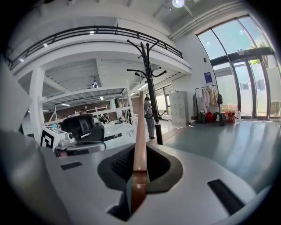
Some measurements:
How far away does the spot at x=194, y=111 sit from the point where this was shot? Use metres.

2.717

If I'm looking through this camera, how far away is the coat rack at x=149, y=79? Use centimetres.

49.4

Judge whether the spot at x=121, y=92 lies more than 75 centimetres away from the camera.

Yes.

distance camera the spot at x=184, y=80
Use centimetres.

305.7

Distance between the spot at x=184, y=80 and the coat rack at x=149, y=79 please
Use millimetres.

3725

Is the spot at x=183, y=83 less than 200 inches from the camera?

Yes.

